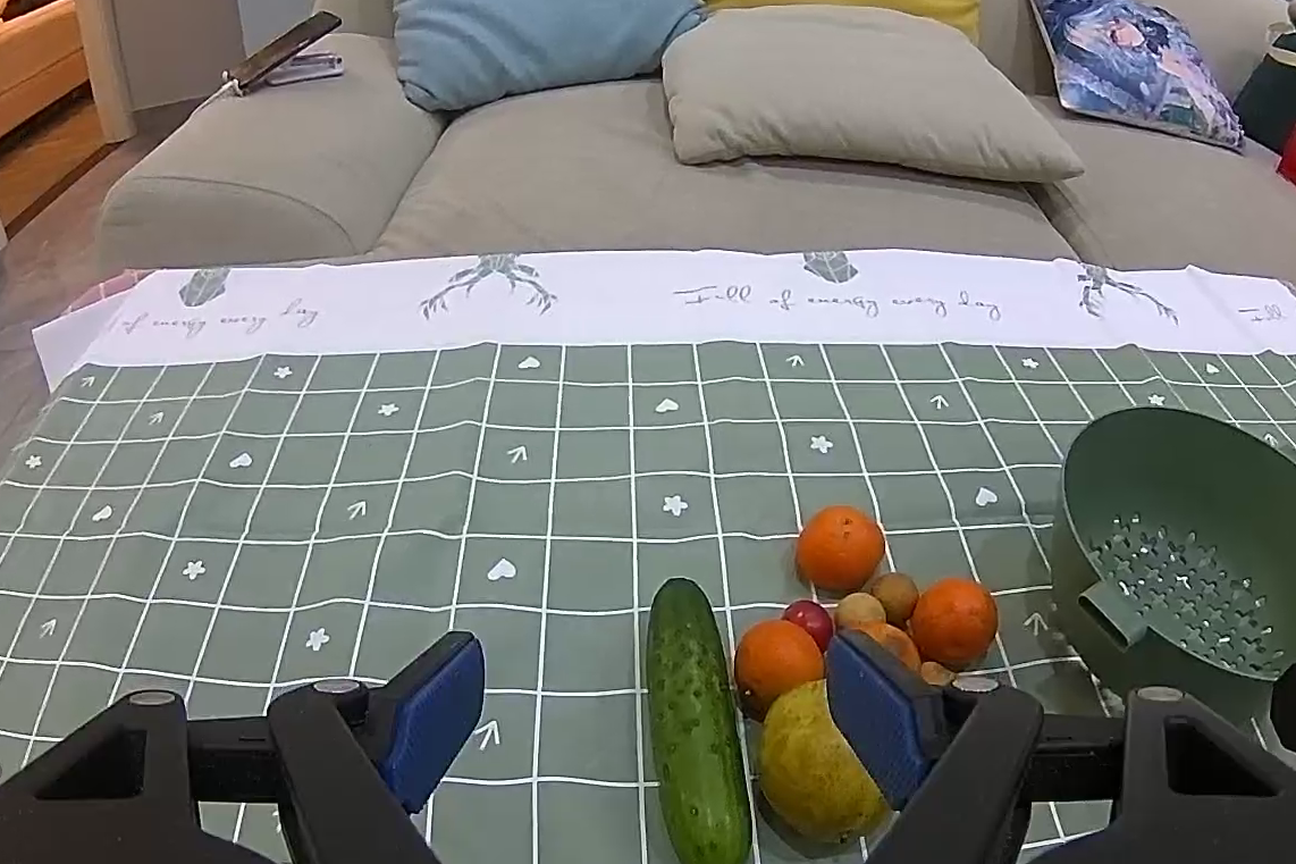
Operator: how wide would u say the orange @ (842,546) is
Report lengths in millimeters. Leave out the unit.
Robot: 44
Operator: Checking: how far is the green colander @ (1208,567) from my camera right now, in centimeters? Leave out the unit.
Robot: 44.1
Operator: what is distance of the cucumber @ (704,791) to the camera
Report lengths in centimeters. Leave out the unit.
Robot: 32.3
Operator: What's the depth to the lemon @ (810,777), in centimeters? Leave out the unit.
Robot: 30.8
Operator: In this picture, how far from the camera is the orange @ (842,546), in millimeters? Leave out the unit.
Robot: 425
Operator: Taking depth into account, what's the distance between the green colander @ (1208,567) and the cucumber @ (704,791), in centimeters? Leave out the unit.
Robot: 34.9
